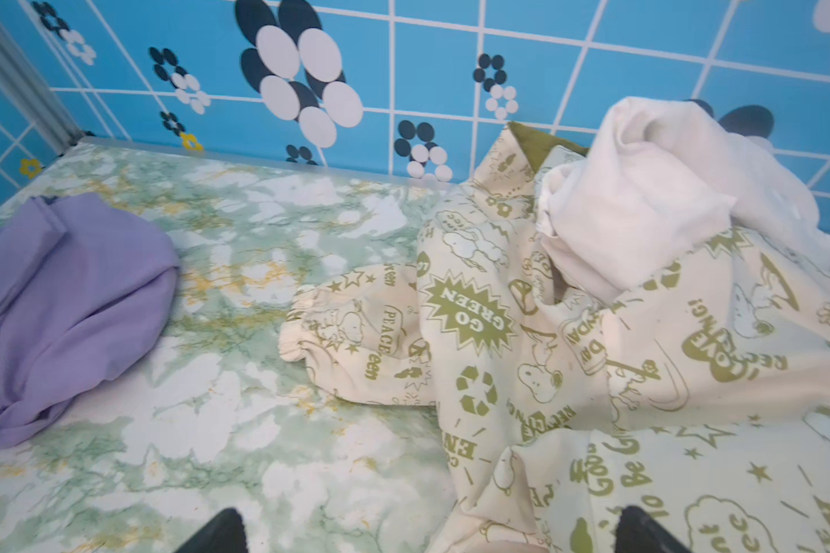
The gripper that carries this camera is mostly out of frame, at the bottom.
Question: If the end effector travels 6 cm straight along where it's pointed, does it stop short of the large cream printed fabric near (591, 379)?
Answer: yes

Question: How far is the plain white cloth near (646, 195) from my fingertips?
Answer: 25.6 cm

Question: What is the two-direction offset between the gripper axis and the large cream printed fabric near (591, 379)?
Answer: right by 11.0 cm and down by 6.2 cm

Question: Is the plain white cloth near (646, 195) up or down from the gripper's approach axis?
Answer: up

